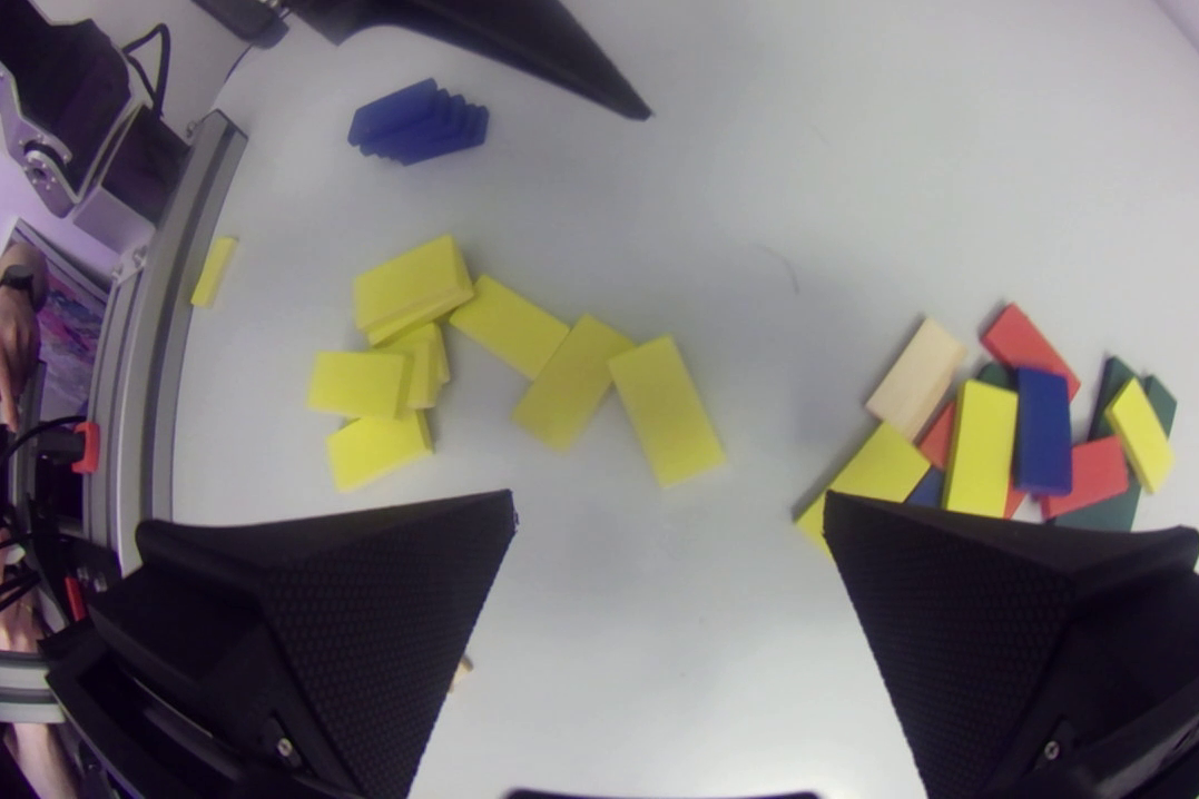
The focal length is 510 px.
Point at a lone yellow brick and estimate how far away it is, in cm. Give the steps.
Position in the image: (664, 411)
Opposite edges: (636, 346), (694, 475)
Span in pixels = √((694 − 636)² + (475 − 346)²) = 141 px
Actual span ≈ 4.2 cm
Distance from the camera = focal length × actual span / span in pixels = 510 × 4.2 / 141 = 15.2 cm
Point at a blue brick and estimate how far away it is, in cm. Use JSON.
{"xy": [1042, 431], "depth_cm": 12.9}
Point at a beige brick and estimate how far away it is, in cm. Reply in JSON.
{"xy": [917, 378], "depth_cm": 14.9}
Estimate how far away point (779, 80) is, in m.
0.193
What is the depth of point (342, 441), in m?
0.150
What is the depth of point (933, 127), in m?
0.182
